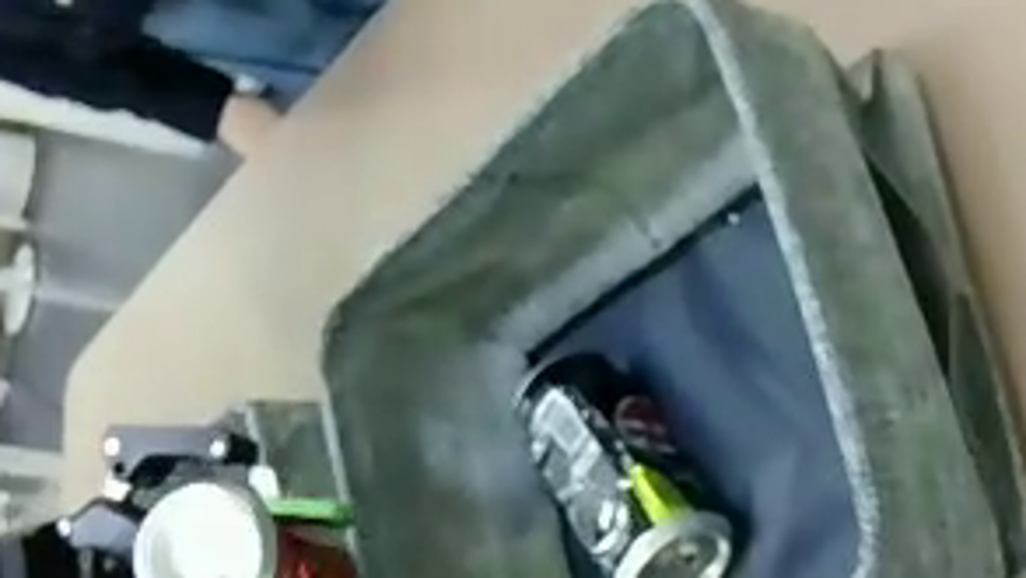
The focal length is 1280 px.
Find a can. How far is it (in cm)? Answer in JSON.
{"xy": [632, 495], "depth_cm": 50.3}
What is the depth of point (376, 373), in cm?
60.7
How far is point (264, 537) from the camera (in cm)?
41.5
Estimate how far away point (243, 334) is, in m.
0.957
